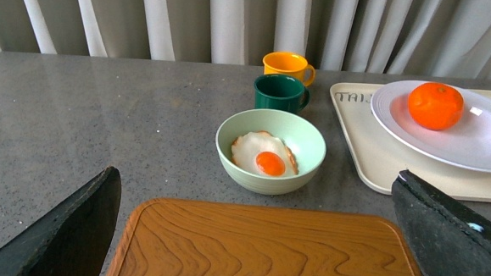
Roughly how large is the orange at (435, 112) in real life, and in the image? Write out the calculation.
Real size ~ 7.2 cm
Edge pixels: (435, 82), (435, 129)
Size in pixels = 129 - 82 = 47 px
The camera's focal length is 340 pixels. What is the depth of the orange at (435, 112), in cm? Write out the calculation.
Depth = focal length * real size / size in pixels = 340 * 7.2 / 47 = 52.1 cm
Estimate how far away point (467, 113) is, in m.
0.553
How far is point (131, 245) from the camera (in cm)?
33.5
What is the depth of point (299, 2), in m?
0.616
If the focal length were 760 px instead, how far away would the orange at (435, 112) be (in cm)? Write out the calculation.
Depth = focal length * real size / size in pixels = 760 * 7.2 / 47 = 116.4 cm
